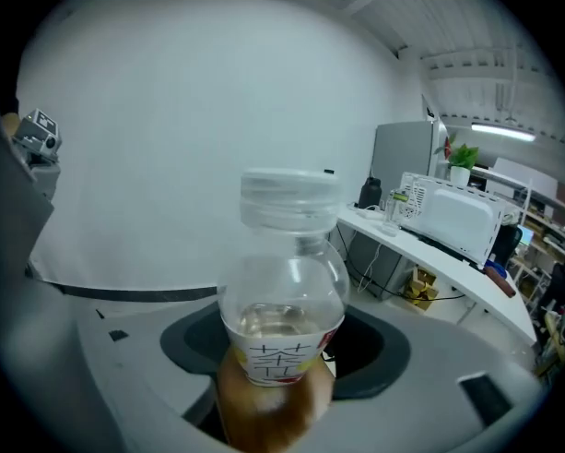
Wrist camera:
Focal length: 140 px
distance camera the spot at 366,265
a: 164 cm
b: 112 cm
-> b
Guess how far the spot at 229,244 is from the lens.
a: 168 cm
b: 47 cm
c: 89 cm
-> c
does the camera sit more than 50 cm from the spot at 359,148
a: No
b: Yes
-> b
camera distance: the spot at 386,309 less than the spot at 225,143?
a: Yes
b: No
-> b
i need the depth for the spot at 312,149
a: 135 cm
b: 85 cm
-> b
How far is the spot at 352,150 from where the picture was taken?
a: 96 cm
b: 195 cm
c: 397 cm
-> a
